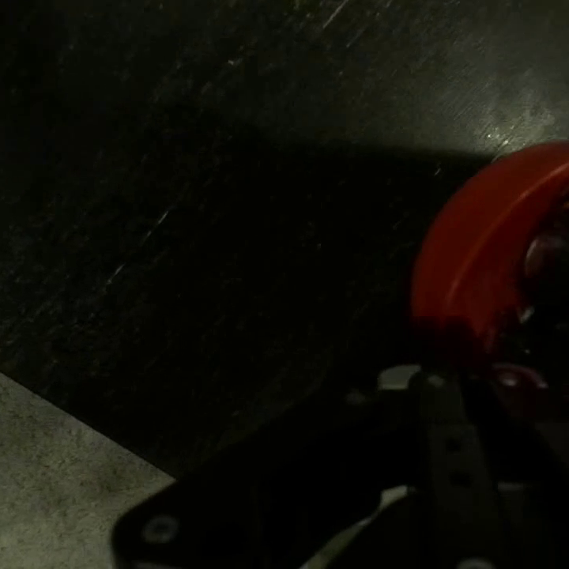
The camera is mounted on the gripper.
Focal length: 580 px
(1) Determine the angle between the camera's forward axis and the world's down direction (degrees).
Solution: about 18°
